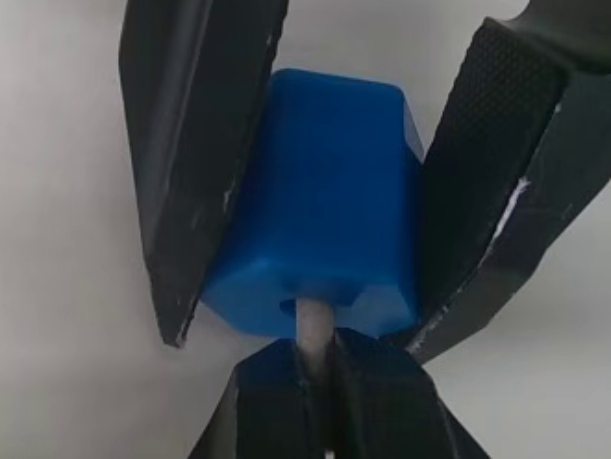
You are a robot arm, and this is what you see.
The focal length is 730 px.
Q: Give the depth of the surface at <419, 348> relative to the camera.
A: 10cm
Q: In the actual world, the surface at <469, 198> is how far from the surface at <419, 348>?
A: 2cm
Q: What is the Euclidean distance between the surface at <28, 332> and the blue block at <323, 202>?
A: 5cm
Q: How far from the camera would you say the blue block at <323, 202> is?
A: 9cm
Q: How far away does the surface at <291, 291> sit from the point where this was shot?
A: 9cm
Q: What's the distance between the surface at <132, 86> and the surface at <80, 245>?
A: 4cm
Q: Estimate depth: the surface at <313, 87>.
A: 9cm
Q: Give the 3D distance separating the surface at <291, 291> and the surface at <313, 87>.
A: 3cm
